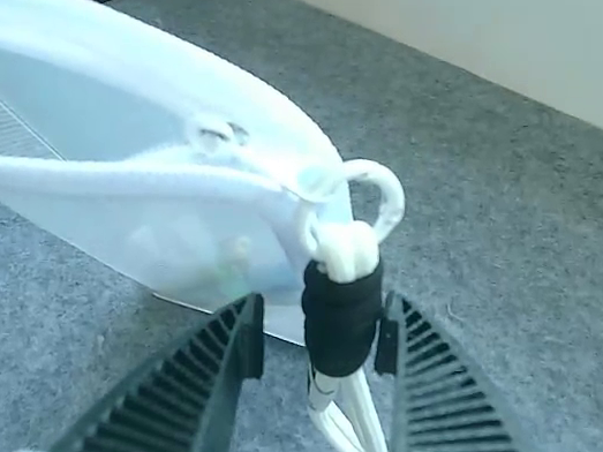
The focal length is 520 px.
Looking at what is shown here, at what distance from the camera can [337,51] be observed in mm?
512

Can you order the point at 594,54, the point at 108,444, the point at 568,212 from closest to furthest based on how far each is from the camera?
the point at 108,444 < the point at 568,212 < the point at 594,54

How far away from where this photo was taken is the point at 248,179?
0.307ft

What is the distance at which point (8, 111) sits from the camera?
156 mm

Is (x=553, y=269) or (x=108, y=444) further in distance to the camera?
(x=553, y=269)

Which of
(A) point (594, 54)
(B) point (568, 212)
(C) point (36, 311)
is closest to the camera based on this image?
(C) point (36, 311)

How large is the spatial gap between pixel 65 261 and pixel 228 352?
0.263 meters

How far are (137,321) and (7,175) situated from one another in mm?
212

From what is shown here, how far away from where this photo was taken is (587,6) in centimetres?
38.0

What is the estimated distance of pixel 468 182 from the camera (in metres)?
0.377

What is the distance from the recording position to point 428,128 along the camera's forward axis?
0.423 meters

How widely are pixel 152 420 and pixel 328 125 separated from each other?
0.364m

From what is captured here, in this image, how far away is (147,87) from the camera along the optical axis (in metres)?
0.104

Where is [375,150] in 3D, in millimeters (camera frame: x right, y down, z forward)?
(58, -59, 405)

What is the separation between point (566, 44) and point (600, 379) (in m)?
0.265

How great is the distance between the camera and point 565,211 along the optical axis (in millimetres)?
356

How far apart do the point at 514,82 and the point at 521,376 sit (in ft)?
0.925

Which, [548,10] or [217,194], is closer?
[217,194]

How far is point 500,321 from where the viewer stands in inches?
11.68

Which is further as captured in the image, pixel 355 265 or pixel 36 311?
pixel 36 311

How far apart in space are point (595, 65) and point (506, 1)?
0.285 feet

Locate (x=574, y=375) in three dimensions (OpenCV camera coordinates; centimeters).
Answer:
(14.2, 7.8, 27.4)

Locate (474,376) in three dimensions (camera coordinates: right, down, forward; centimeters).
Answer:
(3.2, 2.8, 9.7)
